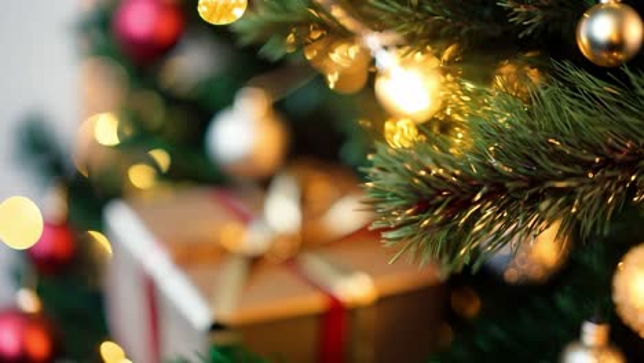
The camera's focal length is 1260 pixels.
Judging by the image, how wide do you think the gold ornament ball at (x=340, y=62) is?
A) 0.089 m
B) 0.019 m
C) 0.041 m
C

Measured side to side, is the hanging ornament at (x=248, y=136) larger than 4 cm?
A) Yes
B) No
A

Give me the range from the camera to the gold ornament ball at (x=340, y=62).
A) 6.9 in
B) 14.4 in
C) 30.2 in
C

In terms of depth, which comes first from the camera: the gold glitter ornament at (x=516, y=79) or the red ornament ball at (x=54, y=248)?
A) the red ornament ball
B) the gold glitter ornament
B

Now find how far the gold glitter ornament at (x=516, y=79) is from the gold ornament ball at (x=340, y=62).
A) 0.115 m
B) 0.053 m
A

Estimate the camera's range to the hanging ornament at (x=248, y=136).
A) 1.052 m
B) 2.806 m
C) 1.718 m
A

